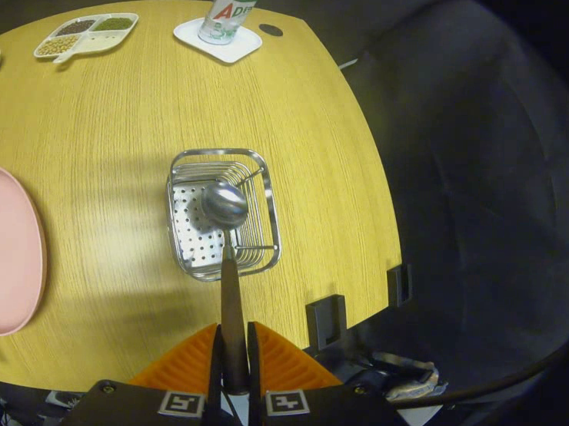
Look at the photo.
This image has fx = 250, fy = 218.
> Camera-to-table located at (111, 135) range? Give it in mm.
226
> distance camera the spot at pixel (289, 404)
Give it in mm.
57
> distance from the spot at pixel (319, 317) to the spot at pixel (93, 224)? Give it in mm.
304
